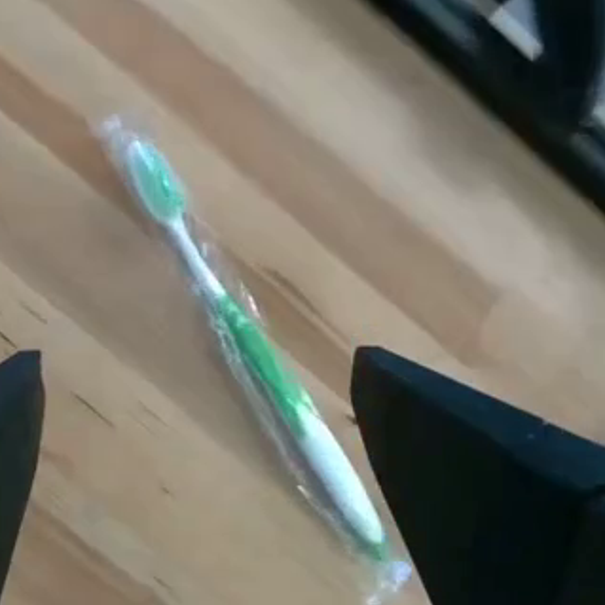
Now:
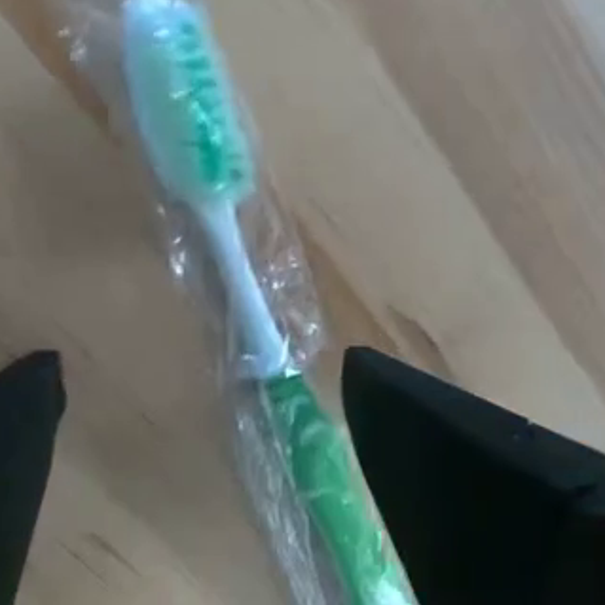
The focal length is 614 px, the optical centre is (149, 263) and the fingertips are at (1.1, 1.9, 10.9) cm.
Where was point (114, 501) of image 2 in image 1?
[145, 378]
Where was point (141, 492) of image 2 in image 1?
[155, 372]
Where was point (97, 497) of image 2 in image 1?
[136, 378]
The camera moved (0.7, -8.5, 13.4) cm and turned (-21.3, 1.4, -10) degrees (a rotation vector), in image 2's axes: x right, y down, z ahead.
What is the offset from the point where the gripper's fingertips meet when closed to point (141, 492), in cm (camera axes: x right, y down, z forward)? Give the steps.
In image 1: (155, 372)
Lens distortion: small
With the camera's turn undone = (155, 372) rotated by (21.3, -1.4, 10) degrees = (141, 140)
Parallax in y = 140 - 492 = -352 px
Pixels from centre = 140 - 263 = -123 px
Depth = (focal length * move down - pixels from centre * move ahead) / parallax = (614 * (-8.5) - (-123) * 13.4) / (-352) = (-5219 - (-1648.2)) / (-352) = -3570.8 / (-352) = 10.1 cm
Right of the camera = (x - centre x) * depth / focal length = (141 - 149) * 10.1 / 614 = -0.1 cm
Down from the camera = (y - centre y) * depth / focal length = (492 - 263) * 10.1 / 614 = 3.8 cm
From the fingertips = (right, down, depth) - fingertips = (-0.1, 3.8, 10.1) - (1.1, 1.9, 10.9) = (-1.2, 1.9, -0.8) cm
Would closing now pinch that exact spot? maybe
